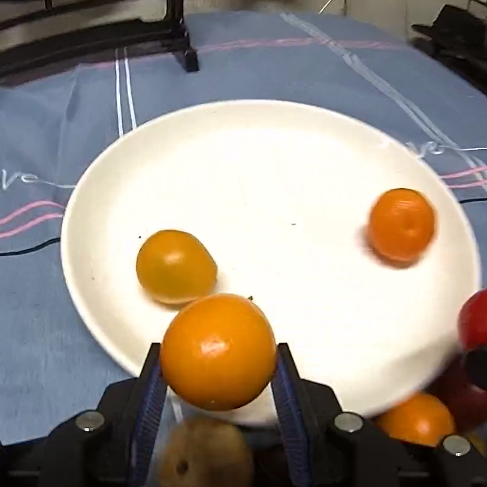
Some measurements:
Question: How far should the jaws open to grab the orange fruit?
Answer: 3.5 centimeters

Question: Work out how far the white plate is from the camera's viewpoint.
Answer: 28.4 centimeters

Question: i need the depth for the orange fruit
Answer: 9.9 centimeters

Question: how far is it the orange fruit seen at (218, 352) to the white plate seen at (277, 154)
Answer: 22.0 centimeters

